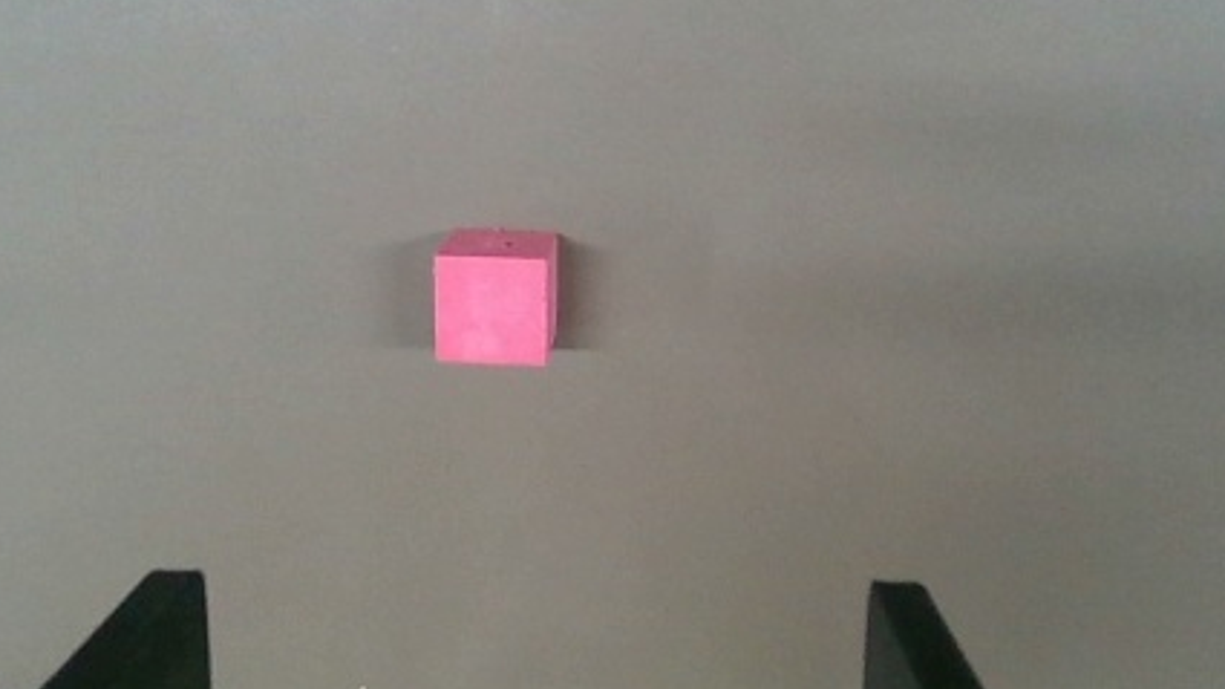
the pinkish-red cube width estimate (centimeters):
6
